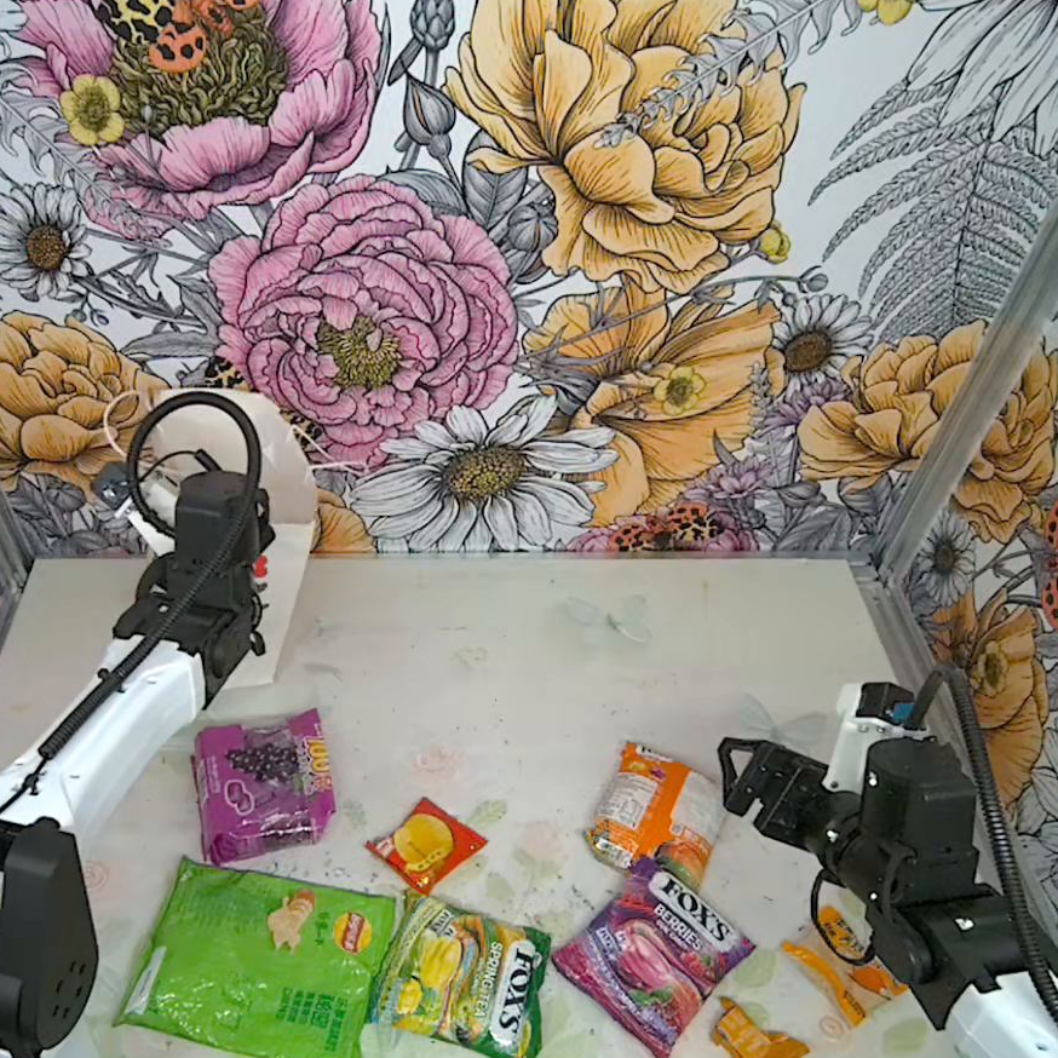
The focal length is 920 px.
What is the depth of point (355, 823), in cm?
97.3
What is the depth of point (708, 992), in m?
0.857
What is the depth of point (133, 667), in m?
0.585
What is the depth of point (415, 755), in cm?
103.1
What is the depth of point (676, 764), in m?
0.985
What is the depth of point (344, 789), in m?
1.002
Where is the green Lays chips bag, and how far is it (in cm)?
(281, 971), 88.0 cm
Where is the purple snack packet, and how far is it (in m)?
(269, 791), 0.941 m
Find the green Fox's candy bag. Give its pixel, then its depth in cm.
(454, 977), 85.0 cm
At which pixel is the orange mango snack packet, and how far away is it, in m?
(653, 801), 0.961 m
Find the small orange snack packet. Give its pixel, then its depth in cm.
(758, 1056), 82.7 cm
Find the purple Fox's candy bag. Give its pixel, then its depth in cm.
(655, 952), 86.6 cm
